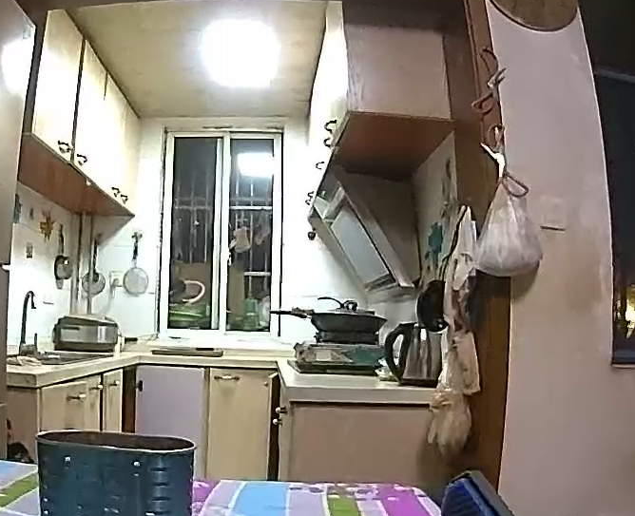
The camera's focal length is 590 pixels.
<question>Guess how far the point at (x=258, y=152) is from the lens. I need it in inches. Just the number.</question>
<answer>153.0</answer>
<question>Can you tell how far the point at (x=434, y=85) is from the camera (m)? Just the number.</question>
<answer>1.903</answer>
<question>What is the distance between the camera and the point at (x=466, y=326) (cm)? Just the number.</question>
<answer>161.9</answer>
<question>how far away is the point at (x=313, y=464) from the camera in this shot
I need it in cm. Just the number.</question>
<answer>171.0</answer>
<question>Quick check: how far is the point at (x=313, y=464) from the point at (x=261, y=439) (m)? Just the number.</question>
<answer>1.437</answer>
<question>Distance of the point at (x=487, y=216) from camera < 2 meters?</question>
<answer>Yes.</answer>
